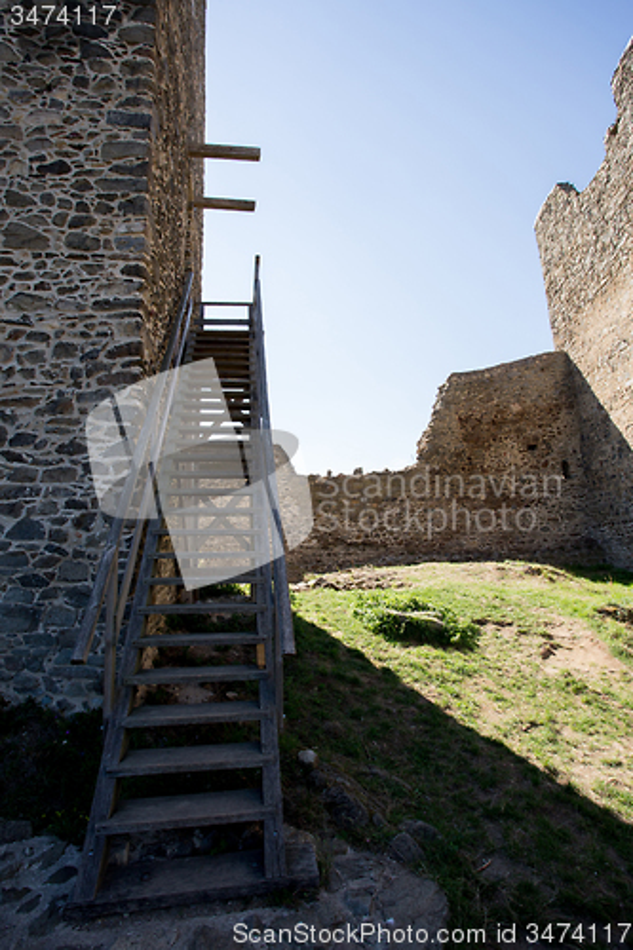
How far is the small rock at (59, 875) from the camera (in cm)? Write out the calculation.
Edges: (48, 883), (75, 866)
Real size ≈ 19.0 cm
Size in pixels = sqrt((75 - 48)^2 + (883 - 866)^2) = 32 px
Focal length ≈ 490 px
Depth = focal length * real size / size in pixels = 490 * 19.0 / 32 = 290.9 cm
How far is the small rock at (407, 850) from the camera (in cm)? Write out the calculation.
Edges: (391, 839), (421, 861)
Real size ≈ 23.2 cm
Size in pixels = sqrt((421 - 391)^2 + (861 - 839)^2) = 37 px
Depth = focal length * real size / size in pixels = 490 * 23.2 / 37 = 307.2 cm
